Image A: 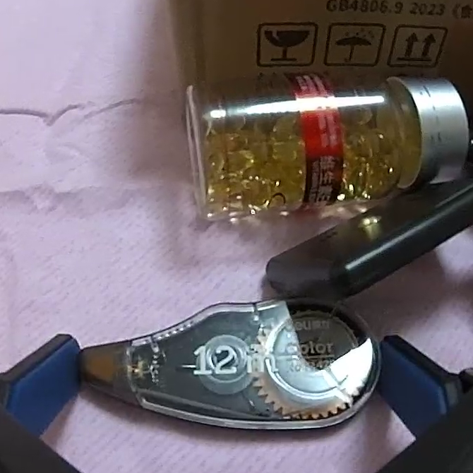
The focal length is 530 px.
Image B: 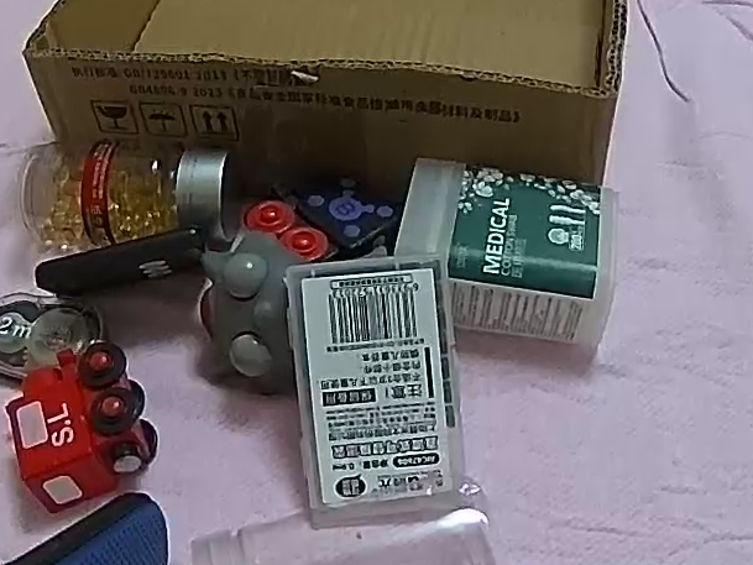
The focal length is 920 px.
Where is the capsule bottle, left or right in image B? Left.
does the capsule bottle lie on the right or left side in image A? Right.
